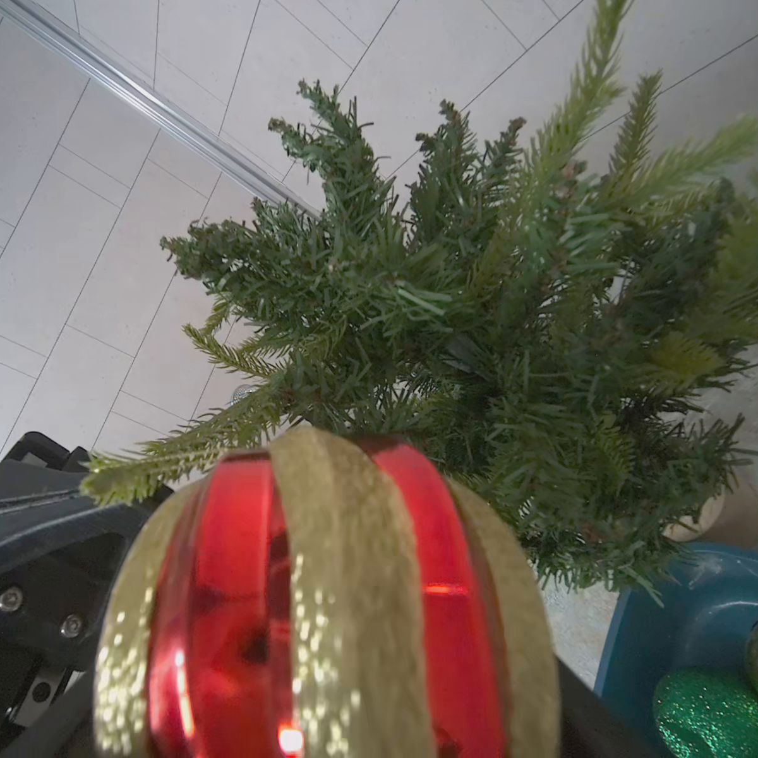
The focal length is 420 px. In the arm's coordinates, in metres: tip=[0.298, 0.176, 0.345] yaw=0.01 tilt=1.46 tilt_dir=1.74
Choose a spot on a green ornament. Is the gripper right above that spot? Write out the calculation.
Green ornament: pixel (710, 717)
Going straight down, the gripper lands at: (328, 640)
Error right in the image ≈ -0.027 m (measured in the arm's xy plane; from this camera angle, the point appears right of the landing spot)
Error up in the image ≈ 0.041 m (measured in the arm's xy plane; from this camera angle, the point appears below the landing spot)
Image right, in the arm's axes = (cos(yaw), sin(yaw)) = (cos(0.01), sin(0.01)) = (1.000, 0.010)
Image up, in the arm's axes = (-sin(yaw), cos(yaw)) = (-0.010, 1.000)
Move = error right × image right + error up × image up = -0.027 × (1.000, 0.010) + 0.041 × (-0.010, 1.000) = (-0.027, 0.041) m
New position = tip + move = (0.298, 0.176) + (-0.027, 0.041) = (0.271, 0.217) m
Length of the move = √((-0.027)² + 0.041²) = 0.049 m
Lined up (within 0.02 m)? 0.049 ≥ 0.02, so no
